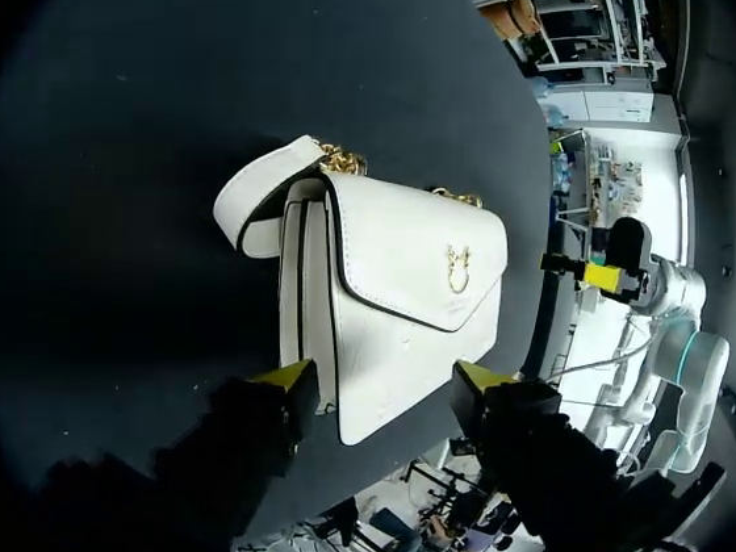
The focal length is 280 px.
From the point at (x=485, y=44) to the bag at (x=385, y=310) it is 447 millimetres.
Of the point at (x=573, y=401) and the bag at (x=385, y=310), the shallower in depth is the bag at (x=385, y=310).
The scene depth at the point at (x=355, y=228) is 107 millimetres.
The range from the camera to the point at (x=485, y=44) is 291 millimetres.
The point at (x=500, y=317) and the point at (x=573, y=401) are 4667 millimetres apart.
Of the point at (x=530, y=62) and the point at (x=500, y=317), the one farther from the camera is the point at (x=530, y=62).
The distance from the camera to the point at (x=577, y=415) is 3125 millimetres.
Measured in 3D, the distance from the point at (x=384, y=163) to the point at (x=530, y=62) is 3840 millimetres.
